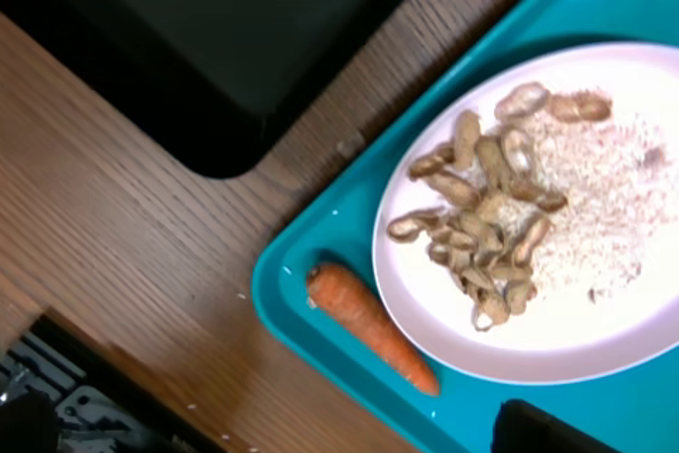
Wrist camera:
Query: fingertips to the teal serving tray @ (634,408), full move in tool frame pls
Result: right: 235 mm, down: 149 mm, forward: 153 mm
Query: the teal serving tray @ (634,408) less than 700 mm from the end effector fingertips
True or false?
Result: true
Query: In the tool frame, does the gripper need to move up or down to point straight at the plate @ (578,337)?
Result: down
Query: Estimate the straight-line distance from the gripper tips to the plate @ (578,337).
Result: 249 mm
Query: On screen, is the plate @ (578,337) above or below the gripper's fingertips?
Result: above
